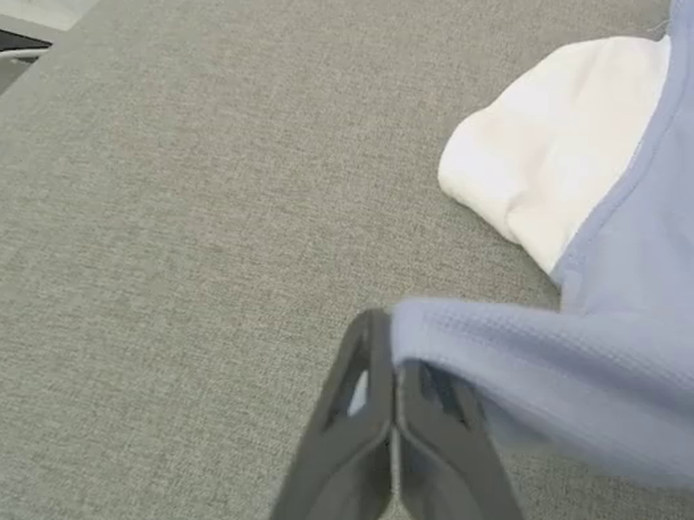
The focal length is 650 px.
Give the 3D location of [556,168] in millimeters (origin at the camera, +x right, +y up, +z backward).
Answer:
(80, 35, -242)

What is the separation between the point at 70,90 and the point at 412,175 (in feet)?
0.508

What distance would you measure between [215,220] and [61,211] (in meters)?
0.057

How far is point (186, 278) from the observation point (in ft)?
0.763

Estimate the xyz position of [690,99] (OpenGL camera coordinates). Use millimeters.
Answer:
(150, 70, -267)

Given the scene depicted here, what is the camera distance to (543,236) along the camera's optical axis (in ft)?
0.744

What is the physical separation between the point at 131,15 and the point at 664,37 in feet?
0.862

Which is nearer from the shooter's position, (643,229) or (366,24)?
(643,229)

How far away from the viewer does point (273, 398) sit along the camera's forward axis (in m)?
0.207

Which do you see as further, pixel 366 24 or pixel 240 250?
pixel 366 24

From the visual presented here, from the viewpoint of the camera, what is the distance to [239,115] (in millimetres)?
280

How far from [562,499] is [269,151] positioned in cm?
16.8

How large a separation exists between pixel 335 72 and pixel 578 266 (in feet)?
0.479

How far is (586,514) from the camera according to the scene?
19.0 cm

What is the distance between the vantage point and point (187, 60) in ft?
1.000

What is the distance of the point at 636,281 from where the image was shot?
21.2 cm

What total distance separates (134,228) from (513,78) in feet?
0.590

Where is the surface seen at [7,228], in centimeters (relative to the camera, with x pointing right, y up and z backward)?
(-12.3, 1.2, -24.8)

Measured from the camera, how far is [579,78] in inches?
10.76

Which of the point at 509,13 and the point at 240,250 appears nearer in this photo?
the point at 240,250

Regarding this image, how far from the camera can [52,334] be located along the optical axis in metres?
0.222
